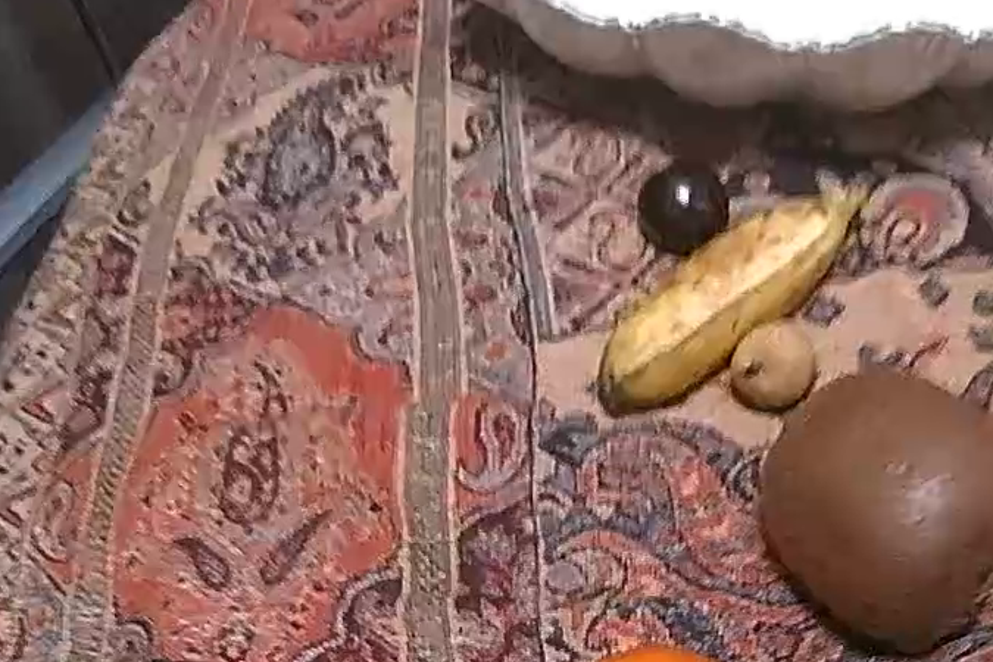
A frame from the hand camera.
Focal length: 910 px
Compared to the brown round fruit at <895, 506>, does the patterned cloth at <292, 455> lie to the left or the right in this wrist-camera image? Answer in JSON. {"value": "left"}
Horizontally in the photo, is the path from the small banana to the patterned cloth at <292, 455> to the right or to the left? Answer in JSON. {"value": "left"}
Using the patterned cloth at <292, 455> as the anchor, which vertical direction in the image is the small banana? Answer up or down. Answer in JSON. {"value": "up"}
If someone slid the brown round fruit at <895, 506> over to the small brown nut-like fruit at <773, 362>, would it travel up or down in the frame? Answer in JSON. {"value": "up"}
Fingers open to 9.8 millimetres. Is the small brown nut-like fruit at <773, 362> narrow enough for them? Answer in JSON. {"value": false}
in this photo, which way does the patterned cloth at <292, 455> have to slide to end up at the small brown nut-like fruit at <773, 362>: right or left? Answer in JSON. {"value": "right"}
